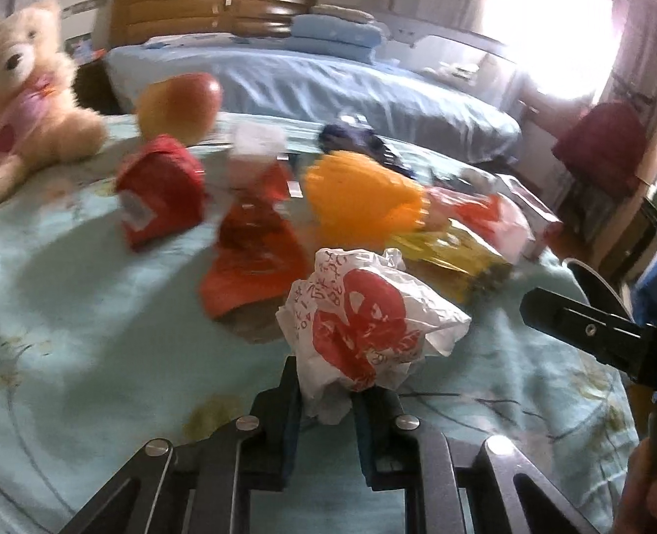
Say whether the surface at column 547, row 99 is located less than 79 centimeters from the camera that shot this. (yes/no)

No.

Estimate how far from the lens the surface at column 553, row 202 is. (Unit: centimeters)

184.1

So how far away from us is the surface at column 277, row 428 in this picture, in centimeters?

7.4

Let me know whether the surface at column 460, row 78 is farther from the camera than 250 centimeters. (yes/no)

No.

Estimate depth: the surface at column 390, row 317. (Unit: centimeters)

8.4

